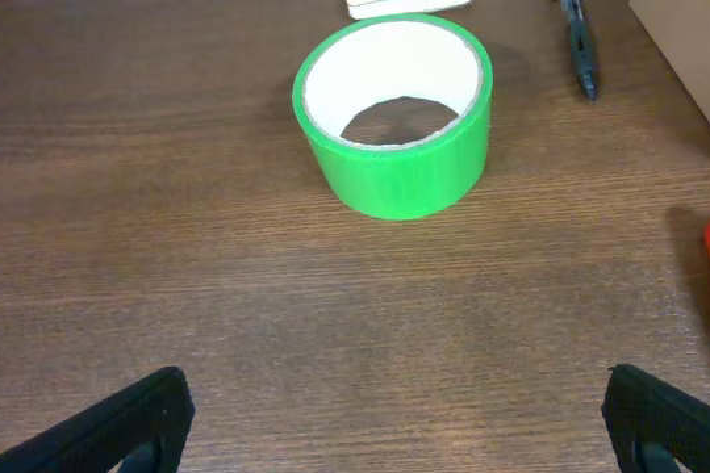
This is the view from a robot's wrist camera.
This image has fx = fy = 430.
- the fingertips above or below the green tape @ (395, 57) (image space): Below.
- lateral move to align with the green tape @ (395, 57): 0.4 cm left.
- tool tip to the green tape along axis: 17.1 cm.
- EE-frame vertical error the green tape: 5.9 cm up.
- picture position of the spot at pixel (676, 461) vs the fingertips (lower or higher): Lower.
